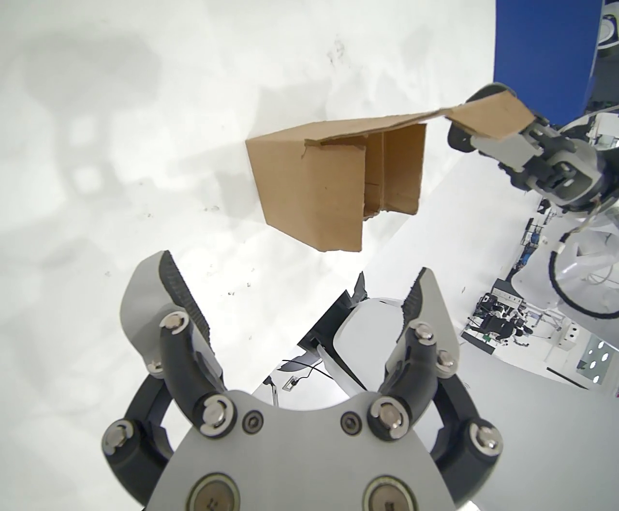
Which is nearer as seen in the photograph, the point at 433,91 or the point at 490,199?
the point at 433,91

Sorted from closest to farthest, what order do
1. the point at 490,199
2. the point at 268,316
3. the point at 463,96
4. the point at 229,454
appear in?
the point at 229,454 → the point at 268,316 → the point at 463,96 → the point at 490,199

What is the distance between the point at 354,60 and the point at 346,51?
0.014m

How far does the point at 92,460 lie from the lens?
213 mm

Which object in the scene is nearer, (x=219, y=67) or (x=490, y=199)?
(x=219, y=67)

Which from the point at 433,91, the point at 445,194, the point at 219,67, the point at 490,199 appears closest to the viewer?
the point at 219,67

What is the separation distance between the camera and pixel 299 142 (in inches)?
5.59

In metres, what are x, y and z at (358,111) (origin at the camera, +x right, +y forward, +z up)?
(0.065, 0.256, 0.170)

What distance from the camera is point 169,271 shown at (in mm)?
96

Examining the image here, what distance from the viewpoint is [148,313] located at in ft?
0.266

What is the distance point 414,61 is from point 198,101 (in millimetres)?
285

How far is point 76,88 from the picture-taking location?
0.394ft

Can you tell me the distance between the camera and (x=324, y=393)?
2.231m

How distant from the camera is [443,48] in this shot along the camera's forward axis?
11.80 inches

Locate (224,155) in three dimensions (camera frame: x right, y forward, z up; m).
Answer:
(-0.063, 0.187, 0.087)

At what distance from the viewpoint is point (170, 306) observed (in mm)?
86

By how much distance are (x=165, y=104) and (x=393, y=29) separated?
0.861ft

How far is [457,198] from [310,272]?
9.385 ft

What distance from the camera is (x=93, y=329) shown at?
175mm

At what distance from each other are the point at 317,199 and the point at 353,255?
0.727 ft

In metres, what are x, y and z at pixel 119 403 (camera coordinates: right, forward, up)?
(-0.176, 0.211, -0.137)

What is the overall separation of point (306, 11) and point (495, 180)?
13.320ft

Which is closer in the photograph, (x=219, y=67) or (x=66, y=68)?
(x=66, y=68)
